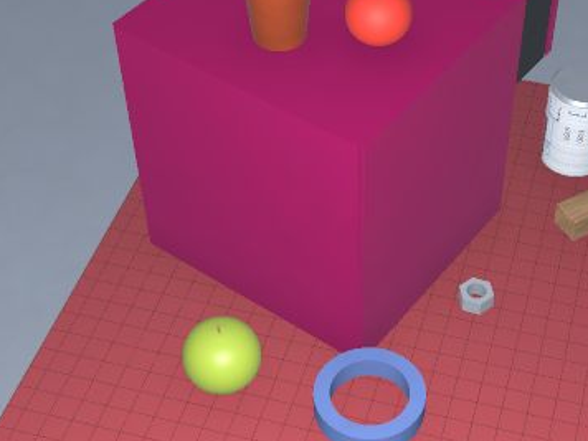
| the surface at (180, 281) to the surface at (413, 431) straight line | 0.31 m |
| depth to the surface at (413, 431) | 1.15 m |
| depth at the nut seen at (474, 303) | 1.24 m |
